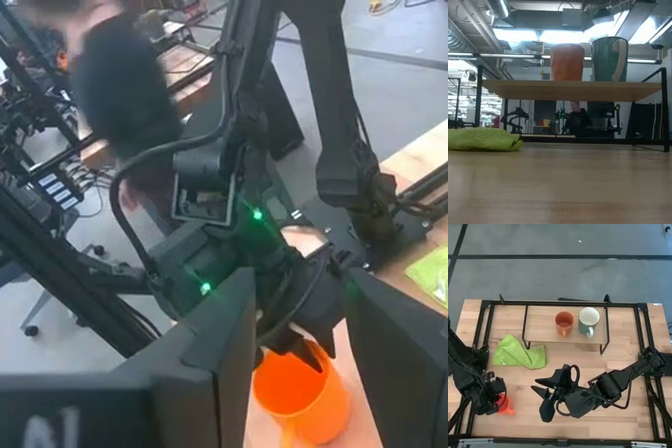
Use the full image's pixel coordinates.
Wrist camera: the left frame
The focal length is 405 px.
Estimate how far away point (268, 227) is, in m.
0.36
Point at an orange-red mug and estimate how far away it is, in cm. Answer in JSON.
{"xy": [299, 388], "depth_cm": 44.4}
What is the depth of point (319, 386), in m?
0.45
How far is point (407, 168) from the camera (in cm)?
73.8
